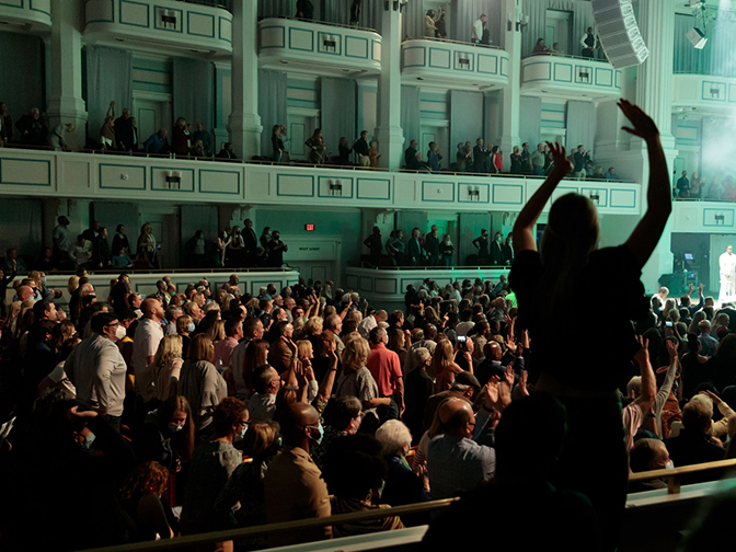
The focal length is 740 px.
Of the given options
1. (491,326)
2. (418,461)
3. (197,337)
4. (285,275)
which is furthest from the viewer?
(285,275)

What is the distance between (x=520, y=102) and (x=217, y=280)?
1132cm

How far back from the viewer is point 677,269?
2161 cm

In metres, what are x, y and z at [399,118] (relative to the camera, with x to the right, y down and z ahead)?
(0.84, -4.22, 19.80)

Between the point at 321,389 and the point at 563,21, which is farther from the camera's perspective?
the point at 563,21

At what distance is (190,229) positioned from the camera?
19.1 m

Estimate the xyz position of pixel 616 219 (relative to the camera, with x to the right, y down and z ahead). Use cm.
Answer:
(778, -177, 2267)

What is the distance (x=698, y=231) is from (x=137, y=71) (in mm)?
16372

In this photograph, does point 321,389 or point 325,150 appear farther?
point 325,150

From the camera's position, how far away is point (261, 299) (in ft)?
35.0

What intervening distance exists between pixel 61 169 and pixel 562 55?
13569 millimetres

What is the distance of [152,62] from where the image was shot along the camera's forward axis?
18.8 meters

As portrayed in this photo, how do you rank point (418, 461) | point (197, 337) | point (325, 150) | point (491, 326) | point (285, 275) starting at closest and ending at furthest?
point (418, 461) < point (197, 337) < point (491, 326) < point (285, 275) < point (325, 150)

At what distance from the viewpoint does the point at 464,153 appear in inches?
798

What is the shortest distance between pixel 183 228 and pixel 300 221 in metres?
3.12

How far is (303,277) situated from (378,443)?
17001 mm

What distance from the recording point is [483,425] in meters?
4.62

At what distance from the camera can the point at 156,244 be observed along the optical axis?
17280 mm

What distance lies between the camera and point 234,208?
18.6 m

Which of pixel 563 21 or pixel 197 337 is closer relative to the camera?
pixel 197 337

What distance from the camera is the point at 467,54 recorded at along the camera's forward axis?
65.7ft

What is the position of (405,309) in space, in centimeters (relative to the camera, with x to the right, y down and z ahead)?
(95, 84, 1845)

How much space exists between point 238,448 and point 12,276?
385 inches
